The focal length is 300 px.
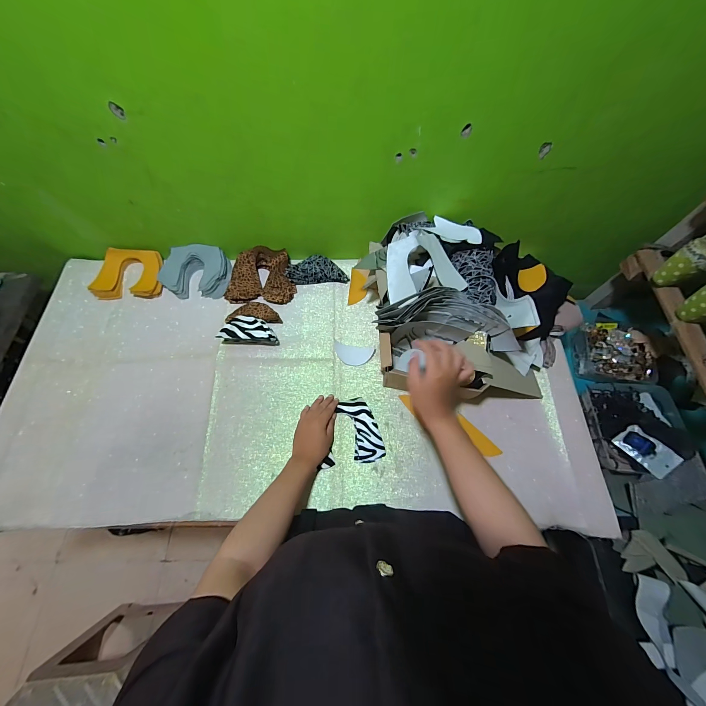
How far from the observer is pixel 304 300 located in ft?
2.402

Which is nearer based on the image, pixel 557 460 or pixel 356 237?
pixel 557 460

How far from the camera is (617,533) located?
512 millimetres

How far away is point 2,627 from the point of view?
3.336 ft

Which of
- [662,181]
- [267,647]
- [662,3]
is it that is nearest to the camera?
[267,647]

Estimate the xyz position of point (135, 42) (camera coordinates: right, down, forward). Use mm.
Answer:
(-286, -408, 392)

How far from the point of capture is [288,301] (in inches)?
28.47

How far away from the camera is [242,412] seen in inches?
24.28

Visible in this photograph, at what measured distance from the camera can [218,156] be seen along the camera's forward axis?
0.534 m

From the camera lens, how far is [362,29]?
388 mm

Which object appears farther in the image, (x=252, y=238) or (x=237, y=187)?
(x=252, y=238)

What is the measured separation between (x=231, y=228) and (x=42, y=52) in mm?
348

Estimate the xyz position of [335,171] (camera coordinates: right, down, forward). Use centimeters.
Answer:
(-3.3, -34.0, 55.9)

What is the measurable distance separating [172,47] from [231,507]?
2.315ft

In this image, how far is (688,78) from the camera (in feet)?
1.370

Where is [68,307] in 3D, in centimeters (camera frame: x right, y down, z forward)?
(-66.5, -10.6, 69.7)

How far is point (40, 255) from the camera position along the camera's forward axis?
743 millimetres

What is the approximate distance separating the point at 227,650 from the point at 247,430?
1.402 feet

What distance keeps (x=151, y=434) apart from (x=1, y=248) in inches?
24.74

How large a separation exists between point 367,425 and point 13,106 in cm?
77.9

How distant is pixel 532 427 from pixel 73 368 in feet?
3.222

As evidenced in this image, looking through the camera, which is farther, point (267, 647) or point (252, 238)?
point (252, 238)

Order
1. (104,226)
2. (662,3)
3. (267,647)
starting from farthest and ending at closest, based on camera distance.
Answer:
(104,226), (662,3), (267,647)
